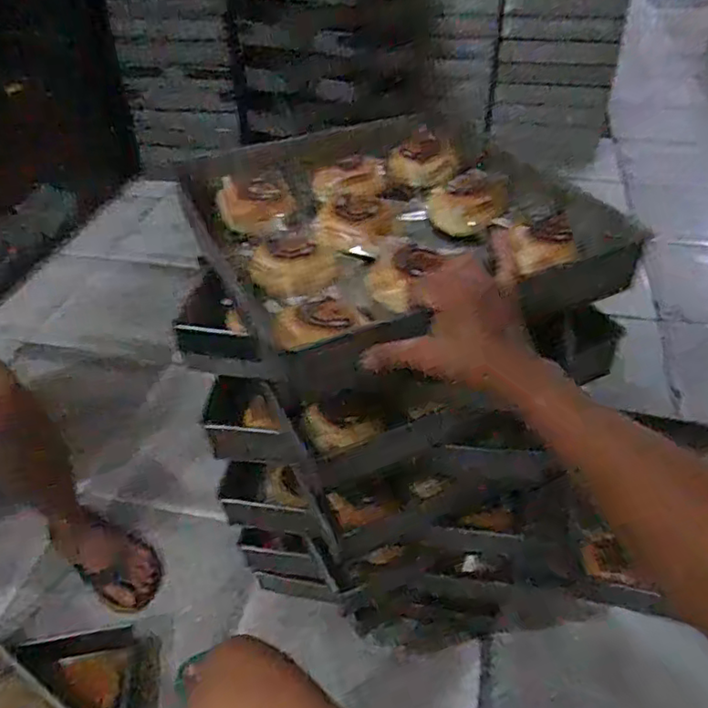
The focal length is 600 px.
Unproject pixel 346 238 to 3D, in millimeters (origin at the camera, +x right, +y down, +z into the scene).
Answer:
(-9, -135, 707)

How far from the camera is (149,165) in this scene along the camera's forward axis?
7.293 feet

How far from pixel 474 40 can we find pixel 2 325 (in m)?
1.940

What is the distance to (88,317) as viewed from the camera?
1895 millimetres

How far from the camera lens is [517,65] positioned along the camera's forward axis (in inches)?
93.18

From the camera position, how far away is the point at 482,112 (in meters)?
2.417

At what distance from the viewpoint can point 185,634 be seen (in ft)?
3.286

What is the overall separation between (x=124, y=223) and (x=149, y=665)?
4.874 ft

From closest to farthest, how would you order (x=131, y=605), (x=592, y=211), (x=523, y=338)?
1. (x=523, y=338)
2. (x=592, y=211)
3. (x=131, y=605)

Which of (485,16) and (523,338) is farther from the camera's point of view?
(485,16)

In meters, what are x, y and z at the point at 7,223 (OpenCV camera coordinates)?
(-1.028, -0.389, 1.795)

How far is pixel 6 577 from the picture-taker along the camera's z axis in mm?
1092

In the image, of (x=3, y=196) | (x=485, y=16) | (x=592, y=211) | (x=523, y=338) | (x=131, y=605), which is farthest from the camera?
(x=485, y=16)

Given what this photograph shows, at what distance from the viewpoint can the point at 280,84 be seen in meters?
2.257

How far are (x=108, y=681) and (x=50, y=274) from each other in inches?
52.66

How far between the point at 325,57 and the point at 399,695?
2.093 metres

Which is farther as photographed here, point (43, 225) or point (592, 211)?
point (43, 225)

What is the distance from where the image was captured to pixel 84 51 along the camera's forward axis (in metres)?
1.908

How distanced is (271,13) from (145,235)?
0.922m

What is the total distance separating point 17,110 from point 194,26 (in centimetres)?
70.4

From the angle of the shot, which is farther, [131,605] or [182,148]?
[182,148]

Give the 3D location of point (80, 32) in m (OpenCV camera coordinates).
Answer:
(-0.854, -1.006, 1.890)

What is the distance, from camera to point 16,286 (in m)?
1.801
